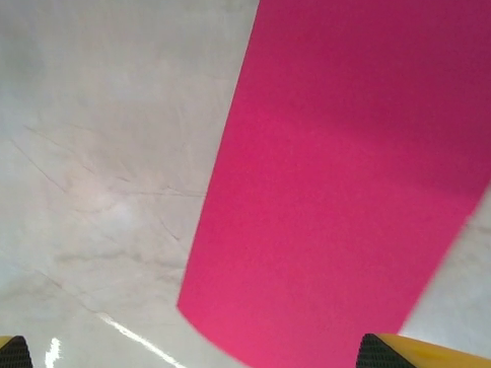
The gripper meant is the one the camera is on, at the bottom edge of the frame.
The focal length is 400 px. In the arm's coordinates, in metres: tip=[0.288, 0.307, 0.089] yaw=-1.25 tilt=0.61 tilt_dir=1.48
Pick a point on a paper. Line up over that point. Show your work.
Paper: at (354, 185)
Going straight down, the gripper lands at: (307, 248)
Error right in the image: about 0.016 m
Error up in the image: about 0.027 m
Image right, in the arm's axes = (cos(yaw), sin(yaw)) = (cos(-1.25), sin(-1.25)) = (0.315, -0.949)
Image up, in the arm's axes = (-sin(yaw), cos(yaw)) = (0.949, 0.315)
Move = error right * image right + error up * image up = 0.016 * (0.315, -0.949) + 0.027 * (0.949, 0.315) = (0.031, -0.007) m
Goal = tip + move = (0.288, 0.307) + (0.031, -0.007) = (0.319, 0.300) m
Distance to move = sqrt(0.031^2 + (-0.007)^2) = 0.032 m
Lined up before moving (within 0.02 m)? 0.032 >= 0.02, so no
